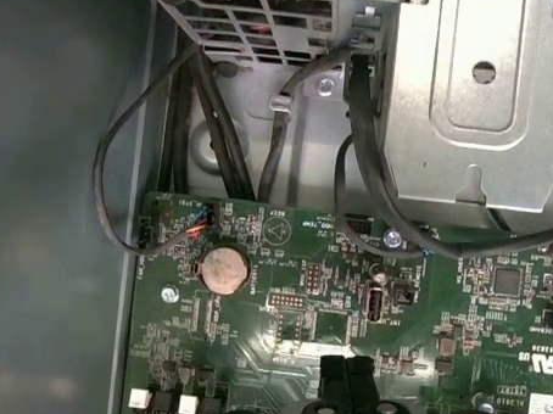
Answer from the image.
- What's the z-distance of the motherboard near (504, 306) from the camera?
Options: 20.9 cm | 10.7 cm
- 20.9 cm
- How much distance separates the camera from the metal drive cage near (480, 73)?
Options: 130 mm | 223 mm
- 130 mm
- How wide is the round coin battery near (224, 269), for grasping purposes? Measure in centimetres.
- 2.1 cm
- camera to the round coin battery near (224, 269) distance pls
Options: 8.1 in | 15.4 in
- 8.1 in
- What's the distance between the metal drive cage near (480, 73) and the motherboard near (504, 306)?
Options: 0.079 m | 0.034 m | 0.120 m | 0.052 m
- 0.120 m
